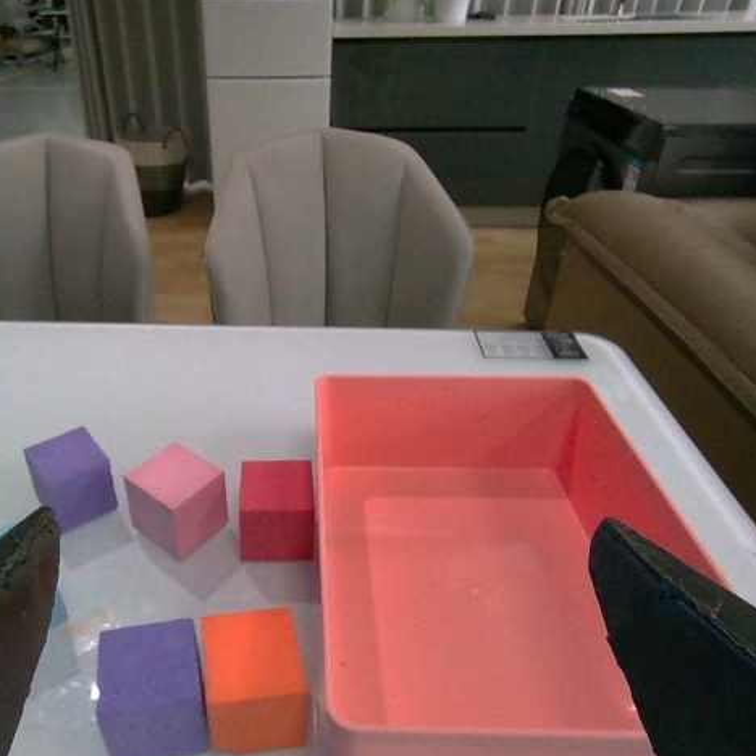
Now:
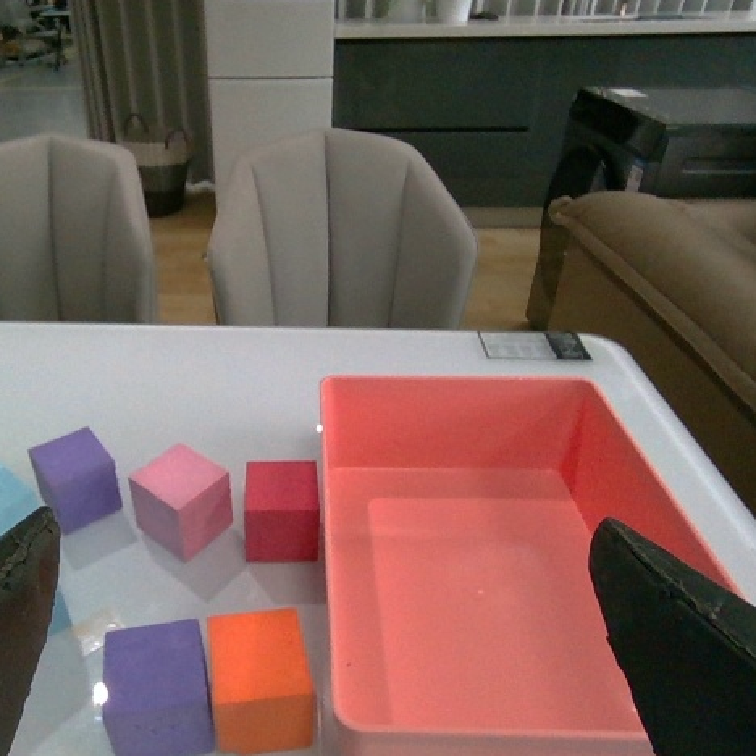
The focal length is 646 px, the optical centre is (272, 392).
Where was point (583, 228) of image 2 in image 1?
[581, 228]
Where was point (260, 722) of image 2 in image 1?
[255, 722]
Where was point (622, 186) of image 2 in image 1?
[619, 186]
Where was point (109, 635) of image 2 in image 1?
[103, 635]
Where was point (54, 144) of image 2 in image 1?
[51, 144]
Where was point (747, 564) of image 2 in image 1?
[741, 563]
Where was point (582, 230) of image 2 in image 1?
[579, 229]
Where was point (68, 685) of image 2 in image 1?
[63, 685]
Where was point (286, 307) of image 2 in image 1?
[283, 307]
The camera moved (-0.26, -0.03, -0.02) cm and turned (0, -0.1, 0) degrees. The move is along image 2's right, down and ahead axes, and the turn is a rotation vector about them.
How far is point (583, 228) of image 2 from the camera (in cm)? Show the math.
In image 1: (581, 228)
Lens distortion: small
With the camera's turn undone = (581, 228) rotated by (0, 0.1, 0) degrees = (582, 228)
Shift in x = 582 − 583 = -1 px, too small to triangulate
Estimated depth ≈ 155.1 cm
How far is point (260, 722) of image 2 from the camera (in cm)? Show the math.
In image 1: (255, 722)
Lens distortion: small
With the camera's turn undone = (255, 722) rotated by (0, 0.1, 0) degrees = (256, 722)
Shift in x = 256 − 260 = -4 px, too small to triangulate
Estimated depth ≈ 39.1 cm
